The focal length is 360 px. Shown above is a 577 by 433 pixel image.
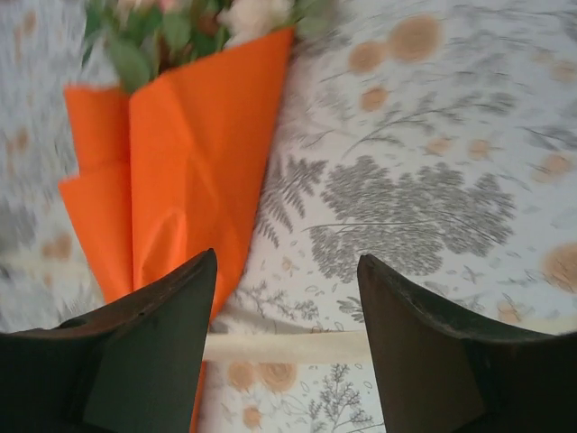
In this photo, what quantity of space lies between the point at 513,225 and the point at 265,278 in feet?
0.674

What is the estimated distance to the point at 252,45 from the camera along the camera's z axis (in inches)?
11.61

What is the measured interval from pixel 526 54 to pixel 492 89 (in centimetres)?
3.0

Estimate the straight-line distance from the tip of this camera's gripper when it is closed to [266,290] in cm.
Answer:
19.0

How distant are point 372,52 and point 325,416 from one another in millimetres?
309

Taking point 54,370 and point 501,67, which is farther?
point 501,67

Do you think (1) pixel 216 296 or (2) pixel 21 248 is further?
(2) pixel 21 248

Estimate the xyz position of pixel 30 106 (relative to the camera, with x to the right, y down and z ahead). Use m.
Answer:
(-0.426, -0.177, 0.575)

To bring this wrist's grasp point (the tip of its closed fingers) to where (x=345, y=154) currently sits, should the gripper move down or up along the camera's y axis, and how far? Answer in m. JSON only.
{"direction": "up", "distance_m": 0.071}

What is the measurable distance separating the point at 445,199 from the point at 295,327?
0.166 m

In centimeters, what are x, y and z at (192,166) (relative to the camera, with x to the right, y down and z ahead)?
(-8.1, -4.0, 29.2)

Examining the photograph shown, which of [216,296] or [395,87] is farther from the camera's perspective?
[216,296]

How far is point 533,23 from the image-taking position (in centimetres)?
24.5

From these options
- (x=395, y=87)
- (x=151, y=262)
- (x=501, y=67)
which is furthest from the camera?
(x=151, y=262)

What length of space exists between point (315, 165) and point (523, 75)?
166mm

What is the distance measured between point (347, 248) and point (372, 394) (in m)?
0.116

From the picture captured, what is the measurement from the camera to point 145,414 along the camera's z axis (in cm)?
8.0

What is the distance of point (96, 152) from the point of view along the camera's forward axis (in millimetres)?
337

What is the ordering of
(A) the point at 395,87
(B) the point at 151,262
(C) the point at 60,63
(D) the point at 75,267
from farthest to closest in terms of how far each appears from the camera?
(C) the point at 60,63 → (D) the point at 75,267 → (B) the point at 151,262 → (A) the point at 395,87

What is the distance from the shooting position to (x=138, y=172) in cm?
30.4

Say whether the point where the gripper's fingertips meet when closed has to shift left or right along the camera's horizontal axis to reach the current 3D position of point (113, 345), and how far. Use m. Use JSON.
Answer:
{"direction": "left", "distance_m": 0.031}

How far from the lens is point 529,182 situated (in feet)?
0.783

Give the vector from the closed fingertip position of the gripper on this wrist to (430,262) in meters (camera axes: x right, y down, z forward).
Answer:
(0.107, 0.016, 0.116)

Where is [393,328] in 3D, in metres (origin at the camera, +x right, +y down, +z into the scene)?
(0.029, 0.032, 0.099)

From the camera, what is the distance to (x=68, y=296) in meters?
0.482

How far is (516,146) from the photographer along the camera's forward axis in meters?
0.244

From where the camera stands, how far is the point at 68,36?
1.758 ft
